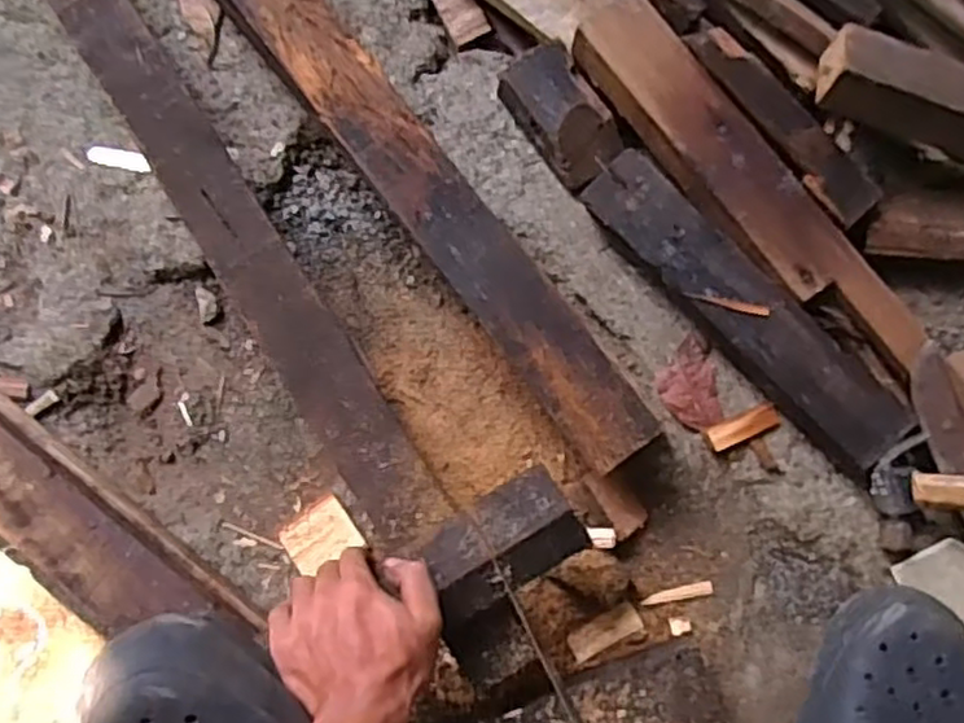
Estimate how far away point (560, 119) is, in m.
0.704
